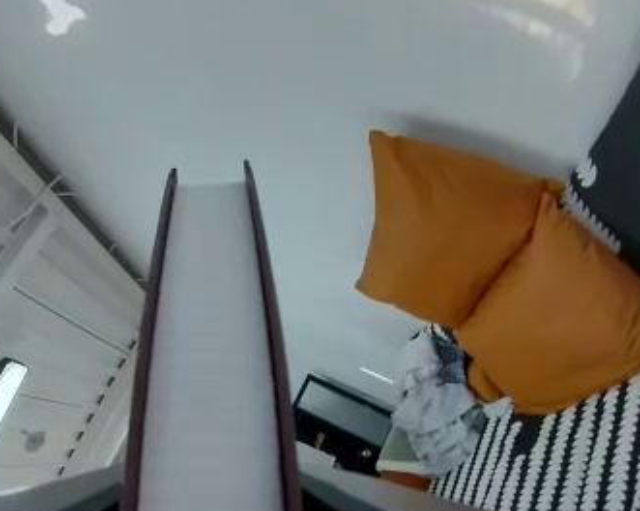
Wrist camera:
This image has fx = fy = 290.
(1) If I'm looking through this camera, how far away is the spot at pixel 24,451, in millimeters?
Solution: Somewhere near 1169mm.
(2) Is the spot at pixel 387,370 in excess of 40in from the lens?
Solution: Yes
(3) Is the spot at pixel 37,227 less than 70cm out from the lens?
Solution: No
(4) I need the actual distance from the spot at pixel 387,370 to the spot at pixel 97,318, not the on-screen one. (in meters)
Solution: Best guess: 2.31m.
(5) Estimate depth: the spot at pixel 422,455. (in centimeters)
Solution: Somewhere near 95cm.
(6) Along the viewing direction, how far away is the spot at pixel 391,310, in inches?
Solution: 47in.
